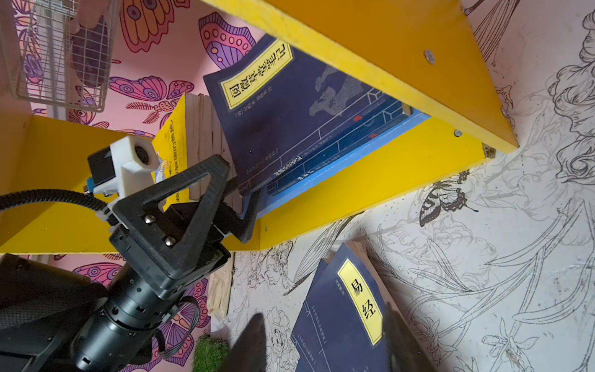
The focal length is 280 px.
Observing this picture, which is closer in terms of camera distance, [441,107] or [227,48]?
[441,107]

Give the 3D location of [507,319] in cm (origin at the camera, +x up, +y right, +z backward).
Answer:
(-11.1, 18.7, -24.2)

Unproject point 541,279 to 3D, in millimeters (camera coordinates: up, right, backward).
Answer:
(-74, 205, -224)

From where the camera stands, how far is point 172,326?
0.846m

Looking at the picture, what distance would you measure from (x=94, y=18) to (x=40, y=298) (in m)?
0.249

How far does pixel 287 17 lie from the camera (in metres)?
0.106

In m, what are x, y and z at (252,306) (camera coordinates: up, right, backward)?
(-0.243, -0.094, -0.646)

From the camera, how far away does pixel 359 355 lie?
0.334 meters

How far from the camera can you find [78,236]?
1.531 ft

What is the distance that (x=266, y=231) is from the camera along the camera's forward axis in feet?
2.008

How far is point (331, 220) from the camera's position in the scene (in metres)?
0.441

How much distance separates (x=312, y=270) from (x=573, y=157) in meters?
0.370

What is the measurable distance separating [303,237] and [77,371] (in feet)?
1.070

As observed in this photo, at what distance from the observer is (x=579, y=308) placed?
8.00 inches

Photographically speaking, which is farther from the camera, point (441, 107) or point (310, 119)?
point (310, 119)

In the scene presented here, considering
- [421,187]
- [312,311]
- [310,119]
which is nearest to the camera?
[310,119]

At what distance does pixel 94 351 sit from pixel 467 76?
0.372m

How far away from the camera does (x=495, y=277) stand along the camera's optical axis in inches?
9.95

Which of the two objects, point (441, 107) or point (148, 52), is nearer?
point (441, 107)

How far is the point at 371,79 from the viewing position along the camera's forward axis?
0.140 m

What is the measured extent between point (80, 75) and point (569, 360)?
1.757ft

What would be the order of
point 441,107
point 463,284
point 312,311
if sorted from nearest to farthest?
point 441,107, point 463,284, point 312,311

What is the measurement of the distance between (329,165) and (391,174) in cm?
13.8
